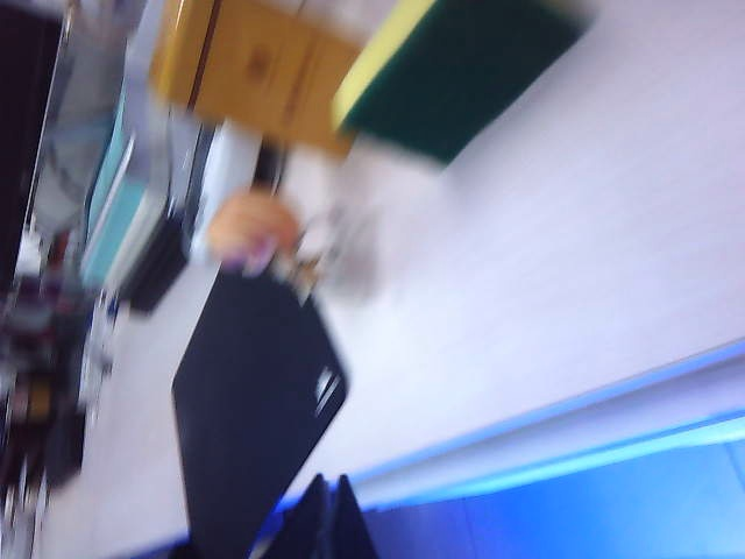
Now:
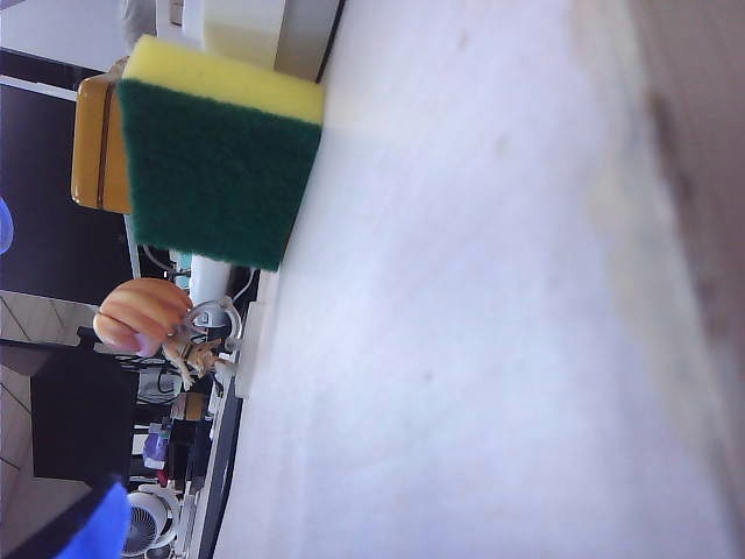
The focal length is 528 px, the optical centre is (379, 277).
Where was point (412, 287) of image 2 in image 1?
out of view
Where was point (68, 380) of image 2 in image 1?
out of view
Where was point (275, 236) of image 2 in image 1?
[476, 127]
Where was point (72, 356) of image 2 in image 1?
out of view
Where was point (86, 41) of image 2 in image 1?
out of view
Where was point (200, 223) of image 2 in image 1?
[424, 109]
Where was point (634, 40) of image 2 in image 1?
out of view
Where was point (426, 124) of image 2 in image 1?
out of view
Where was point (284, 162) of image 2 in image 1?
[548, 48]
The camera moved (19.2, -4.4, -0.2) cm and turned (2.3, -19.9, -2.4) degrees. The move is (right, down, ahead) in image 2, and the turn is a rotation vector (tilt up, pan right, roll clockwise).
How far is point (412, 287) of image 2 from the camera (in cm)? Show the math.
Same point in image 1: out of view, so can't triangulate
Depth ≈ 6.5 cm
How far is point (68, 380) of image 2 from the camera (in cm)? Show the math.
Same point in image 1: out of view, so can't triangulate
Depth ≈ 149.0 cm
